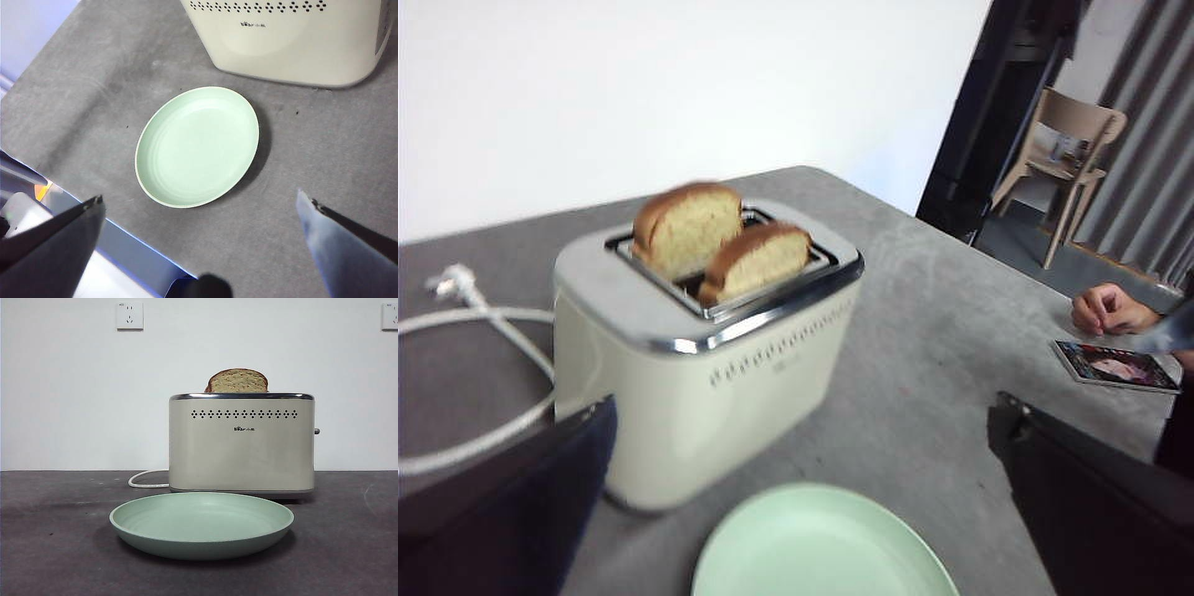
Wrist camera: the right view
### How far do the arm's fingertips sit from the toaster near (710, 372)? (Unit: centimeters)
Roughly 25.7 centimetres.

